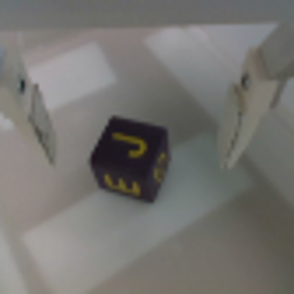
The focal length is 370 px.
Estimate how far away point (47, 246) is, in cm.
21.9
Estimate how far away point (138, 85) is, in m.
0.287
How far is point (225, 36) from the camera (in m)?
0.312
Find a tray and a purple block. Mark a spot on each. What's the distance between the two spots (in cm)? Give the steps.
Tray: pixel (194, 246), depth: about 21.8 cm
Purple block: pixel (131, 162), depth: about 20.8 cm
Difference across the image: about 6.2 cm
Depth difference = 21.8 - 20.8 = 1.0 cm
Straight-line distance = sqrt(difference across the image^2 + depth difference^2) = sqrt(6.2^2 + 1.0^2) = 6.3 cm
